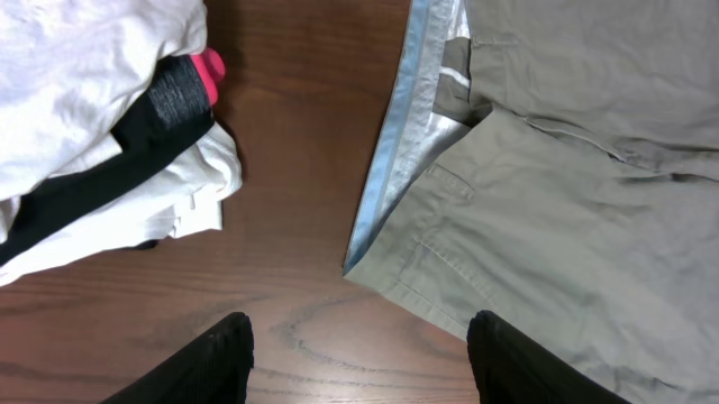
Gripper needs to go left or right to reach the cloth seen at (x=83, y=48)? left
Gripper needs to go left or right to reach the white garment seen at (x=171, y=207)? left
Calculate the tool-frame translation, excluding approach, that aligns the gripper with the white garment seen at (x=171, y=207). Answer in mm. left: 153 millimeters, down: 60 millimeters
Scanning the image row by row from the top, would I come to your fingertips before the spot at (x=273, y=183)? no
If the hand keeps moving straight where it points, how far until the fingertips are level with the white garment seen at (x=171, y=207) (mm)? about 188 millimeters
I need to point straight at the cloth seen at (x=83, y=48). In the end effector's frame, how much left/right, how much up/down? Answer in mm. left: 162 millimeters, up: 60 millimeters
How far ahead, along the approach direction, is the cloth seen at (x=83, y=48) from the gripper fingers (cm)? about 15.7 centimeters
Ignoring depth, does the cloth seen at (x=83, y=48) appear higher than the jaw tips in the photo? yes
